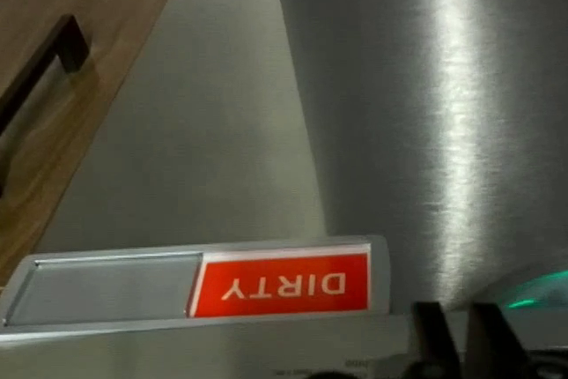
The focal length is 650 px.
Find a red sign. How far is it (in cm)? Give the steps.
Pixel: (291, 280)
Edge pixels: (195, 285), (369, 278)
Size in the image = sqrt((369 - 195)**2 + (285 - 278)**2) = 174 px
Actual size ~ 7.8 cm
Depth = focal length * actual size / size in the image = 650 * 7.8 / 174 = 29.1 cm
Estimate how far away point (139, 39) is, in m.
0.545
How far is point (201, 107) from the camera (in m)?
0.411
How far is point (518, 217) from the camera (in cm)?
31.1
